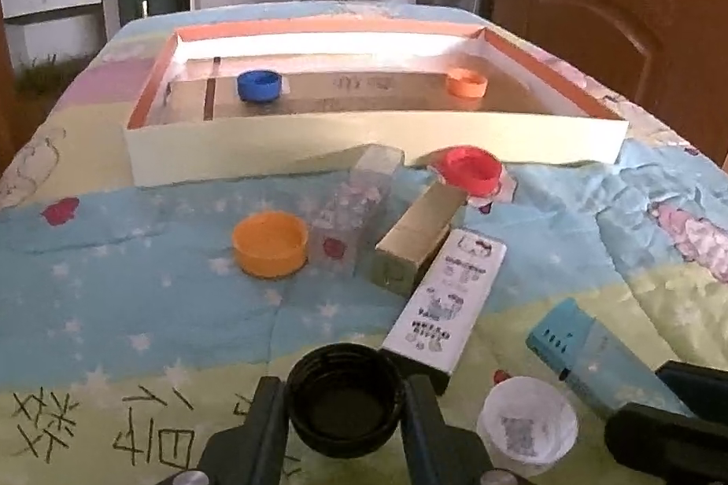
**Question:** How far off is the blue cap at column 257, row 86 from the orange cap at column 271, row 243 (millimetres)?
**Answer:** About 153 mm, straight-line.

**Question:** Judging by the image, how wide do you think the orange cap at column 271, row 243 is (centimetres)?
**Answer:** Probably around 2.9 cm.

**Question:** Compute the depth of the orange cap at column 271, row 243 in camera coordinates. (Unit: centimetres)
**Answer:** Looks like 18.9 cm.

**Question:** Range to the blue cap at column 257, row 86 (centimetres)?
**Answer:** I'd estimate 29.5 cm.

